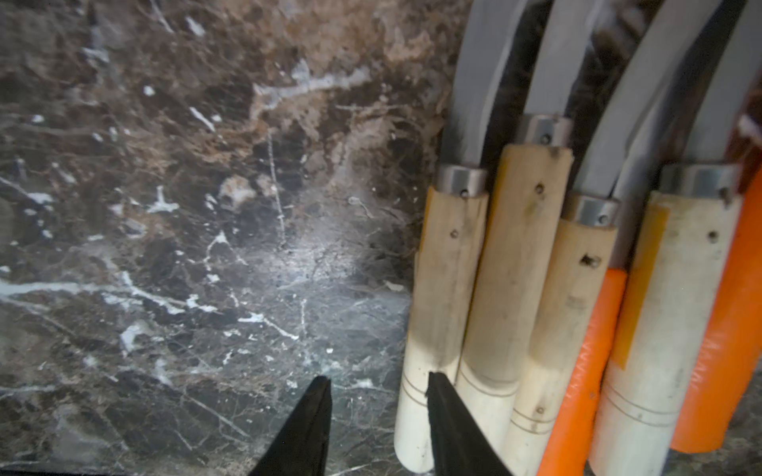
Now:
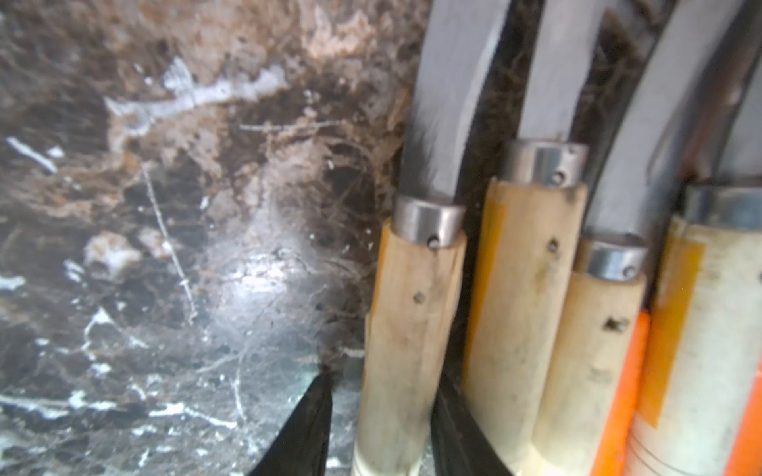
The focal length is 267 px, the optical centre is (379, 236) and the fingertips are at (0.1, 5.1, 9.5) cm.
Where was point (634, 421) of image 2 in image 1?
[608, 365]
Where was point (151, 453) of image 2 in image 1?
[233, 354]
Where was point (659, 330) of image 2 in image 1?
[633, 284]
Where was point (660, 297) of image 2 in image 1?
[637, 257]
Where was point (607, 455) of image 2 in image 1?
[581, 390]
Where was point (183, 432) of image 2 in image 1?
[259, 339]
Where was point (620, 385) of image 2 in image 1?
[595, 321]
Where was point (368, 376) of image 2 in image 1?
[416, 295]
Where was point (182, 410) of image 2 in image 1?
[262, 320]
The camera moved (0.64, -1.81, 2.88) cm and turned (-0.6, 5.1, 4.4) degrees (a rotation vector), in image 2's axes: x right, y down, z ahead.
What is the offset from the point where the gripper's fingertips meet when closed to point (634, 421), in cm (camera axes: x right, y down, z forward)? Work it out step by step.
Match in image 1: (608, 365)
Lens distortion: small
Without the rotation = (608, 365) rotated by (0.6, -5.1, -4.4) degrees = (577, 337)
Parallax in y = 337 − 421 = -84 px
Pixels from centre = 337 − 236 = 101 px
Depth = (focal length × move down − pixels from centre × move ahead) / parallax = (267 × (-1.81) − 101 × 2.88) / (-84) = (-483.27 − 290.88) / (-84) = -774.15 / (-84) = 9.2 cm
Right of the camera ≈ 8.8 cm
Down from the camera ≈ 6.0 cm
From the fingertips = (right, down, depth) − fingertips = (8.8, 6.0, 9.2) − (0.1, 5.1, 9.5) = (8.7, 0.9, -0.3) cm
Would closing now pinch that exact spot? no
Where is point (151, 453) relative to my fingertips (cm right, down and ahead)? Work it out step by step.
Match in image 1: (233, 354)
Lens distortion: small
Without the rotation = (233, 354) rotated by (0.6, -5.1, -4.4) degrees = (211, 369)
Parallax in y = 369 − 453 = -84 px
Pixels from centre = 369 − 236 = 133 px
Depth = (focal length × move down − pixels from centre × move ahead) / parallax = (267 × (-1.81) − 133 × 2.88) / (-84) = (-483.27 − 383.04) / (-84) = -866.31 / (-84) = 10.3 cm
Right of the camera ≈ -8.9 cm
Down from the camera ≈ 7.9 cm
From the fingertips = (right, down, depth) − fingertips = (-8.9, 7.9, 10.3) − (0.1, 5.1, 9.5) = (-9.0, 2.8, 0.8) cm
Would closing now pinch that exact spot? no
